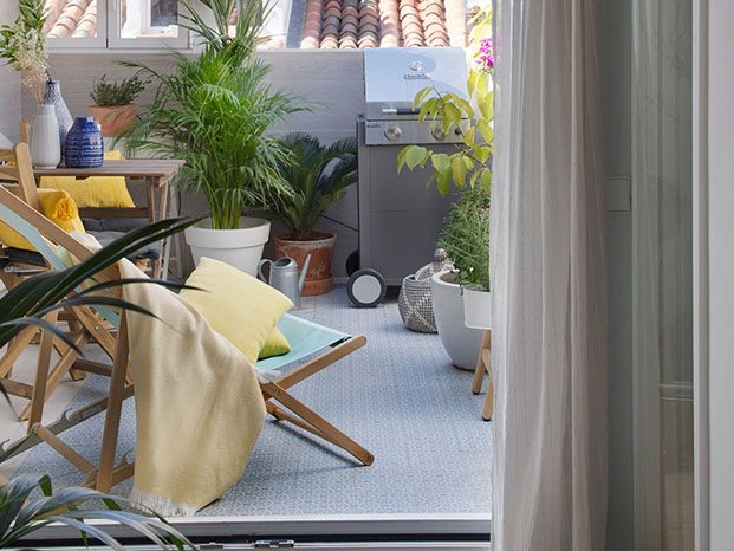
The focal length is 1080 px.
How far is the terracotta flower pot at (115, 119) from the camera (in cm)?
619.9
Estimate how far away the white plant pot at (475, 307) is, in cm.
411.7
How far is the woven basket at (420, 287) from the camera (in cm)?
502.0
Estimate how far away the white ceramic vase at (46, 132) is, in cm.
489.1
